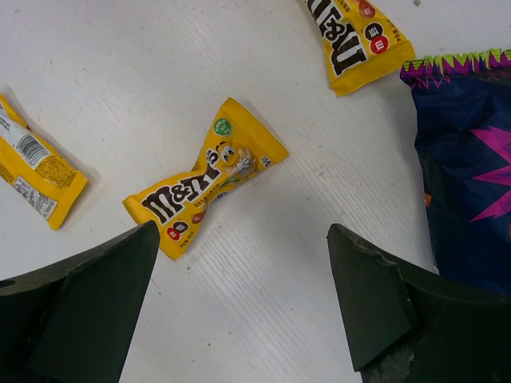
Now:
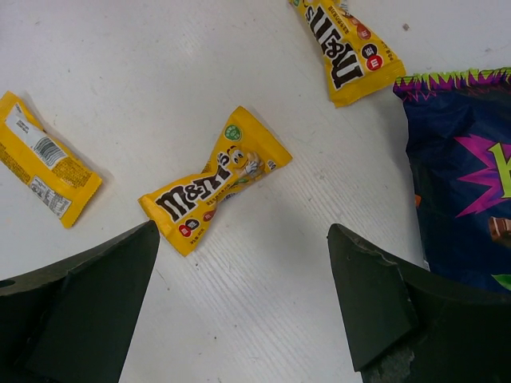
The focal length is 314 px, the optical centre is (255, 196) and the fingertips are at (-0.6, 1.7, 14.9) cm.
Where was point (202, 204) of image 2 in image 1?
[190, 205]
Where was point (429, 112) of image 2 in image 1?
[442, 101]
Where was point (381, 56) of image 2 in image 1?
[387, 36]
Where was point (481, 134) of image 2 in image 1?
[502, 126]
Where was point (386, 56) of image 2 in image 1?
[393, 36]
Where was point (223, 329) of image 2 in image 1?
[217, 336]
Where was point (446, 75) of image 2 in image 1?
[463, 57]
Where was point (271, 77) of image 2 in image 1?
[265, 64]
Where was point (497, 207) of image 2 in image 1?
out of view
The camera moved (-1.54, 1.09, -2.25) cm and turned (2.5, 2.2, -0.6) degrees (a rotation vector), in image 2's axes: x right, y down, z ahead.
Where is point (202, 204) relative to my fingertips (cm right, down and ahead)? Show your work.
In image 1: (190, 205)
Lens distortion: small
With the camera's turn undone = (190, 205) rotated by (-2.5, -2.2, 0.6) degrees = (177, 218)
Parallax in x = 177 - 202 = -25 px
Pixels from centre = 177 - 255 = -78 px
Depth = (focal length * move right - pixels from centre * move ahead) / parallax = (314 * (-1.54) - (-78) * (-2.25)) / (-25) = (-483.56 - 175.5) / (-25) = -659.06 / (-25) = 26.4 cm
Right of the camera = (x - centre x) * depth / focal length = (202 - 255) * 26.4 / 314 = -4.5 cm
Down from the camera = (y - centre y) * depth / focal length = (204 - 196) * 26.4 / 314 = 0.7 cm
Offset = (right, down, depth) - fingertips = (-4.5, 0.7, 26.4) - (-0.6, 1.7, 14.9) = (-3.9, -1.0, 11.5) cm
Is that point where the fingertips would close? no
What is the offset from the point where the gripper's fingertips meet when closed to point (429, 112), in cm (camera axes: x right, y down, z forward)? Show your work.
In image 1: (442, 101)
Lens distortion: small
With the camera's turn undone = (442, 101) rotated by (-2.5, -2.2, 0.6) degrees = (425, 119)
Parallax in y = 119 - 112 = 7 px, too small to triangulate
Depth by eye ~ 22.7 cm
Right of the camera ~ 12.8 cm
Down from the camera ~ -6.1 cm
Offset = (right, down, depth) - fingertips = (12.8, -6.1, 22.7) - (-0.6, 1.7, 14.9) = (13.4, -7.8, 7.8) cm
Is that point where the fingertips would close? no
